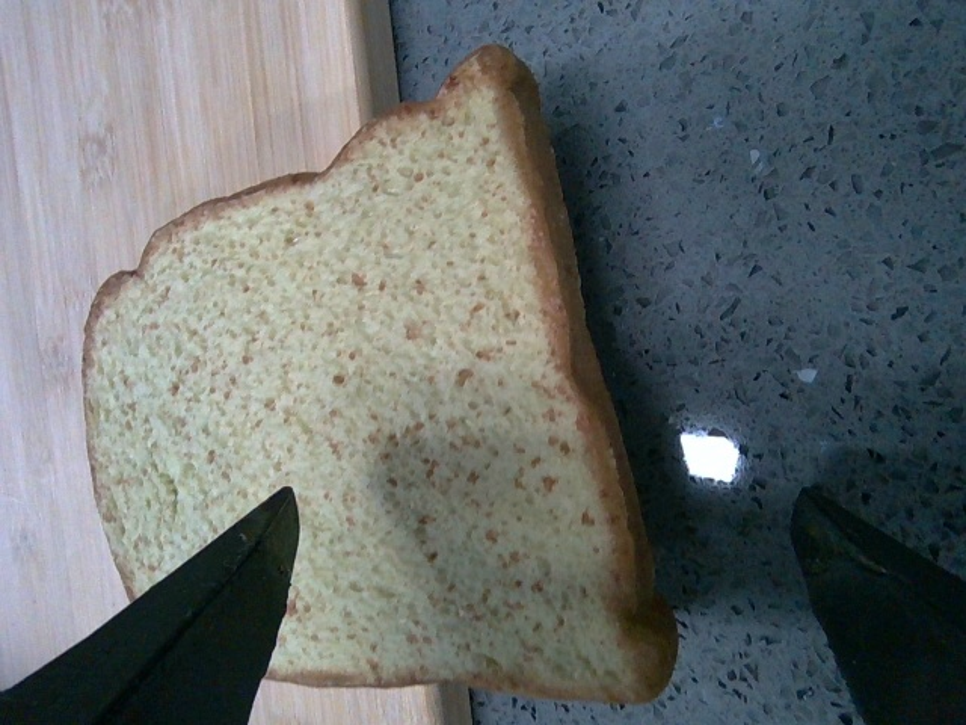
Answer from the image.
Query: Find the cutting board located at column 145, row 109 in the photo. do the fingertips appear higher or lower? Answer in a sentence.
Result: In the photo, the fingertips appear lower than the cutting board located at column 145, row 109.
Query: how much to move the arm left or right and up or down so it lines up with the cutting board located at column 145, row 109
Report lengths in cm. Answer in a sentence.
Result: Pointing the fingers straight at the cutting board located at column 145, row 109 calls for a shift of 10.2 centimeters to the left and 4.9 centimeters up.
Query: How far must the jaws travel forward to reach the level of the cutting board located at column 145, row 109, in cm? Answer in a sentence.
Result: The fingertips would draw even with the cutting board located at column 145, row 109 after a forward move of 10.3 centimeters.
